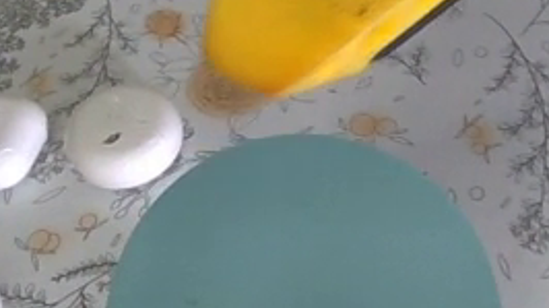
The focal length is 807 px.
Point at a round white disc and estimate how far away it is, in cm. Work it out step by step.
Pixel: (124, 137)
Opposite edges: (65, 137), (182, 137)
Span in the image = 182 − 65 = 117 px
Real span ≈ 4.8 cm
Distance = focal length × real span / span in the image = 807 × 4.8 / 117 = 33.1 cm
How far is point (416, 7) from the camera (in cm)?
14.3
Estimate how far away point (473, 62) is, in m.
0.366
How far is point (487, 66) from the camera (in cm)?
36.4
